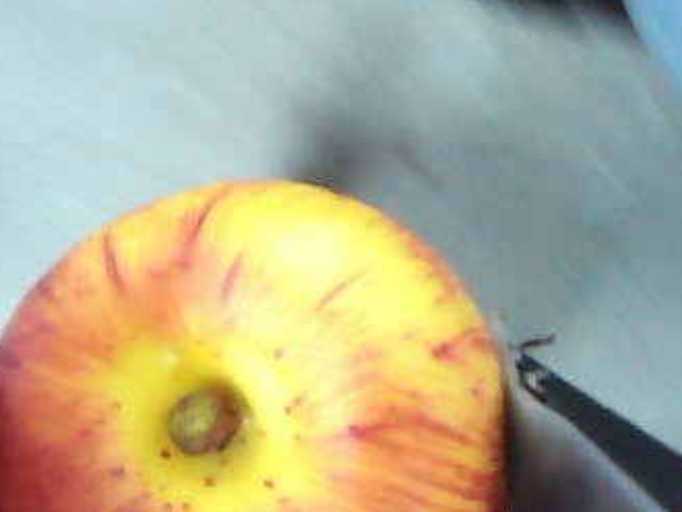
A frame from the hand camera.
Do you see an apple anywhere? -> yes
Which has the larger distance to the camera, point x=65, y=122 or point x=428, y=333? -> point x=65, y=122
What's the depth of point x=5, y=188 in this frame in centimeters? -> ~21.4 cm
